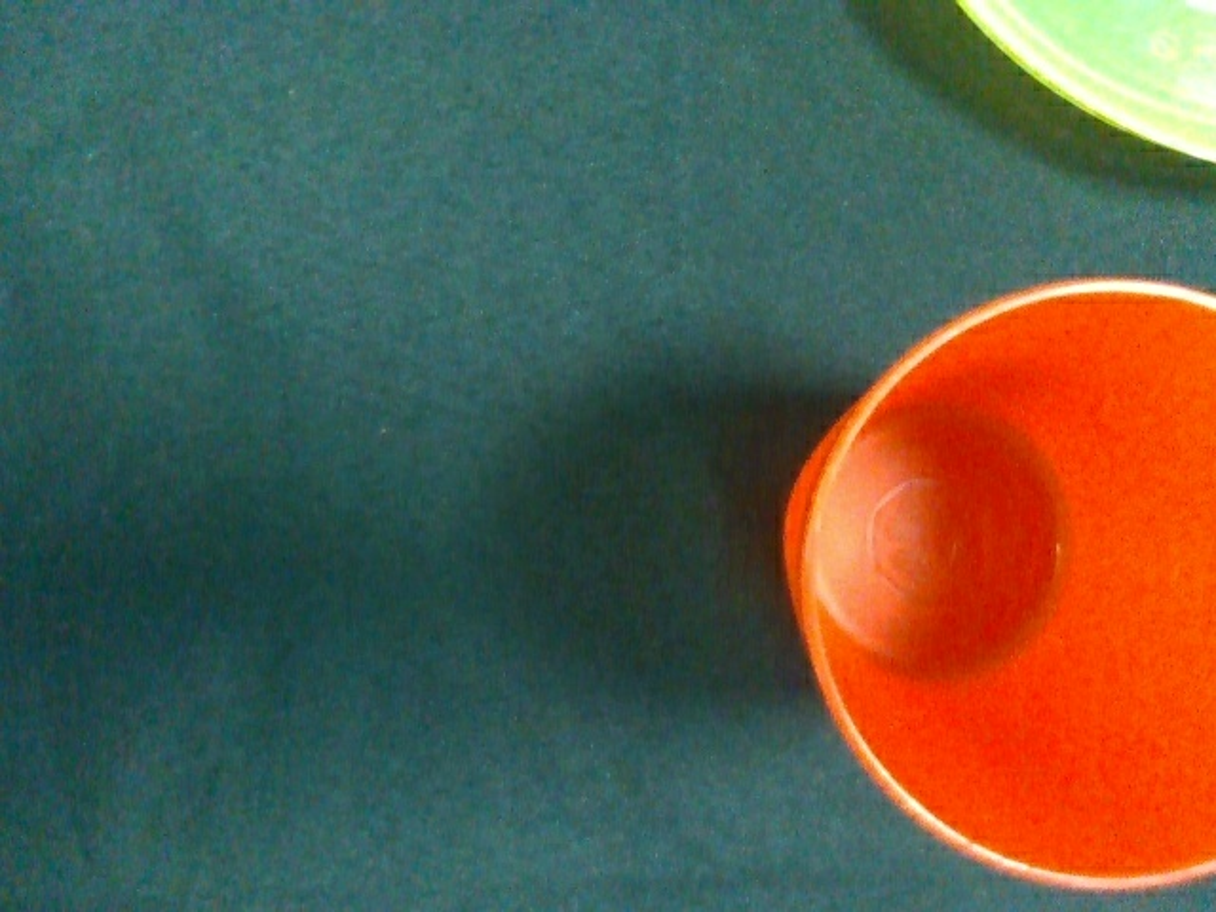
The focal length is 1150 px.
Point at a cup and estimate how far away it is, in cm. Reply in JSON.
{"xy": [1017, 589], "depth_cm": 22.9}
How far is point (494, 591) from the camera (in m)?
0.230
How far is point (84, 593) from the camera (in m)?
0.230
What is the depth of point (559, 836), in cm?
23.0
